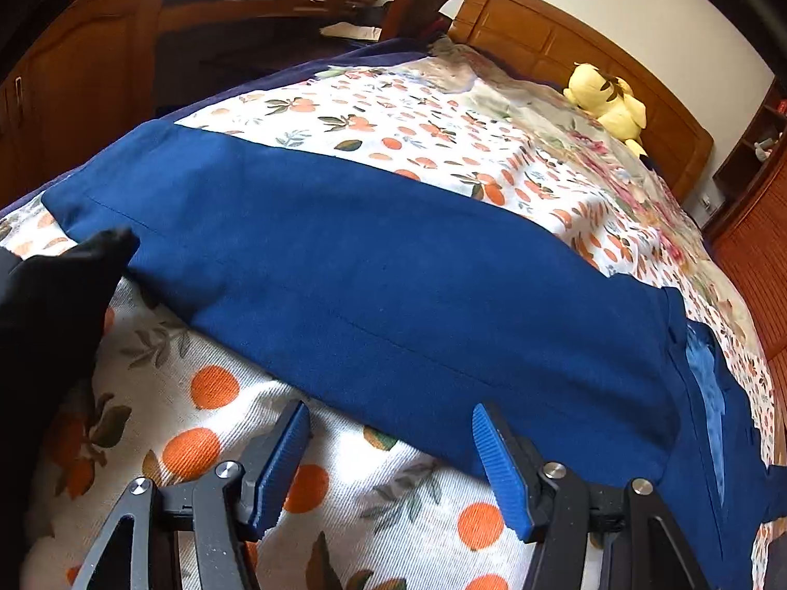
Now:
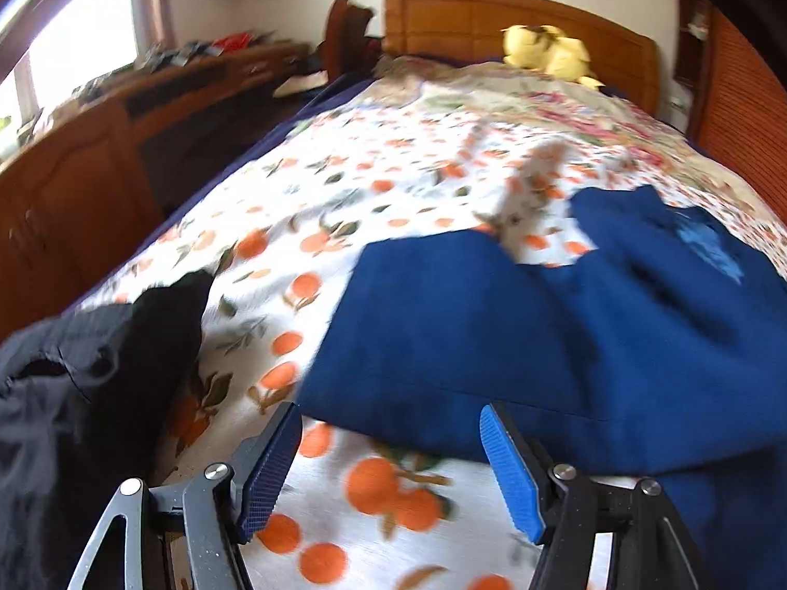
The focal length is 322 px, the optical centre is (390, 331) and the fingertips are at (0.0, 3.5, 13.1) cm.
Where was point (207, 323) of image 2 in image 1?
[118, 305]
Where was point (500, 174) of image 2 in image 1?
[545, 221]
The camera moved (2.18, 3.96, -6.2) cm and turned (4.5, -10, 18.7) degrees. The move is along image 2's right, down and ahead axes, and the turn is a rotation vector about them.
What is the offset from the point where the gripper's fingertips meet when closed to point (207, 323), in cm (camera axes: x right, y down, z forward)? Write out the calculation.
Match in image 1: (118, 305)
Lens distortion: too large to triangulate
Depth by eye ≈ 18.4 cm
Right of the camera ≈ -11.9 cm
Down from the camera ≈ -0.6 cm
From the fingertips = (right, down, depth) - fingertips = (-11.9, -0.6, 18.4) - (0.0, 3.5, 13.1) = (-11.9, -4.1, 5.3) cm
Would the fingertips close on that exact spot? no
